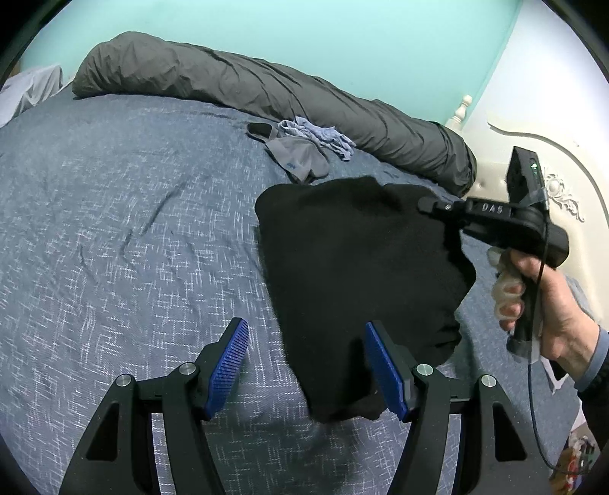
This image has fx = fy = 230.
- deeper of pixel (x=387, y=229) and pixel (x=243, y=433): pixel (x=387, y=229)
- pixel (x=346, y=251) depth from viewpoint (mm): 179
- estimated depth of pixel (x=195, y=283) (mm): 190
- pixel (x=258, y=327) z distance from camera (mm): 189
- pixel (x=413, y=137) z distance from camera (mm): 804
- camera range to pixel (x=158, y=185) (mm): 252
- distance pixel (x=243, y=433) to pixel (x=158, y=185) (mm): 292
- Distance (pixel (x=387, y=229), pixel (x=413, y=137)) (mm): 861
